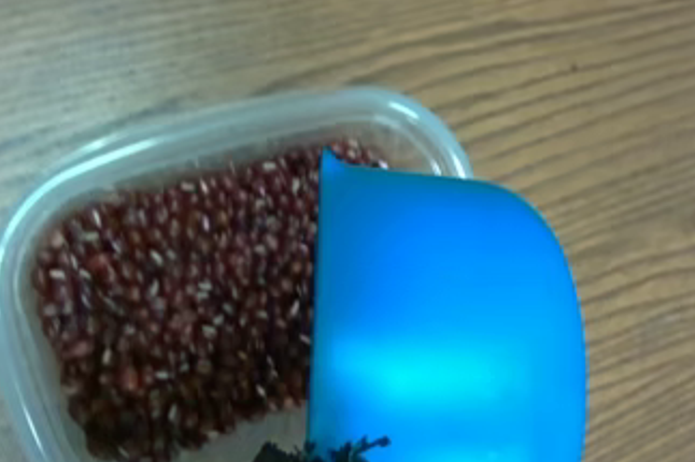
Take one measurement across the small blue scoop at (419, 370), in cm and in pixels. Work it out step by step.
Actual size ≈ 4.3 cm
Edge pixels: (313, 365), (584, 379)
Size in the image = √((584 − 313)² + (379 − 365)²) = 271 px
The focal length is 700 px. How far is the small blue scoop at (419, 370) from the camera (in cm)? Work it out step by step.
Depth = focal length × actual size / size in the image = 700 × 4.3 / 271 = 11.1 cm
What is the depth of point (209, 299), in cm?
24.7
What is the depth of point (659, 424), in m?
0.347
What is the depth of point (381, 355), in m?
0.105
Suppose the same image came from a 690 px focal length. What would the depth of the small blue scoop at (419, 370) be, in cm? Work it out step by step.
Depth = focal length × actual size / size in the image = 690 × 4.3 / 271 = 10.9 cm
